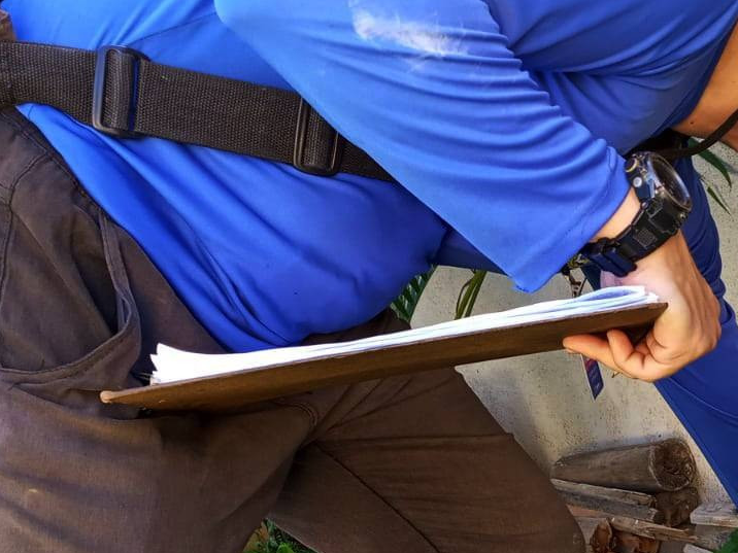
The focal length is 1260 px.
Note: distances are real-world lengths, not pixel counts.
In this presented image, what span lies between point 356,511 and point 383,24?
0.90 meters

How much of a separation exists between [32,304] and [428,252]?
1.54 ft

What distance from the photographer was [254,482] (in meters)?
1.58

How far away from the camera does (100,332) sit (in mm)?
1370

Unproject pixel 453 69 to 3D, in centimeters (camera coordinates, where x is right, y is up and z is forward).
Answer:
(8, 20, 120)

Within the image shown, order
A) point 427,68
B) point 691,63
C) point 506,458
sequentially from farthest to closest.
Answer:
1. point 506,458
2. point 691,63
3. point 427,68

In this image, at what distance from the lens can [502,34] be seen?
4.13ft

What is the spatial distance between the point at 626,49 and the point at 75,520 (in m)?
0.78

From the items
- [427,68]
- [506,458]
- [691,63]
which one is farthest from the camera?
[506,458]

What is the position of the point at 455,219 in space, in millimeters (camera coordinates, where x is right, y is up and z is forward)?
(88, 58, 1286)

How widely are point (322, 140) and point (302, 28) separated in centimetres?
19

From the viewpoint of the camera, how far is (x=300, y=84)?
4.13 ft

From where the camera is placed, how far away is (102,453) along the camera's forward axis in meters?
1.37

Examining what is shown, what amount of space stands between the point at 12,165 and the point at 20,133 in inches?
1.5

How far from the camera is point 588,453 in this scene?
2.99m

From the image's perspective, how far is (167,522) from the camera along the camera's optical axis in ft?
4.74

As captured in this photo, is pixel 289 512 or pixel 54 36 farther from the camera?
pixel 289 512

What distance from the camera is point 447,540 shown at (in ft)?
6.23

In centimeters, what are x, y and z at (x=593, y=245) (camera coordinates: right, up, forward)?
(23, 3, 130)

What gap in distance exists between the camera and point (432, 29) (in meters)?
1.19

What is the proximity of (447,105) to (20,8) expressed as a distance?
51 cm

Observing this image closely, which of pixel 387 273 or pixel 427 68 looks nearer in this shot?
pixel 427 68

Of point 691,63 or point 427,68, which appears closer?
point 427,68
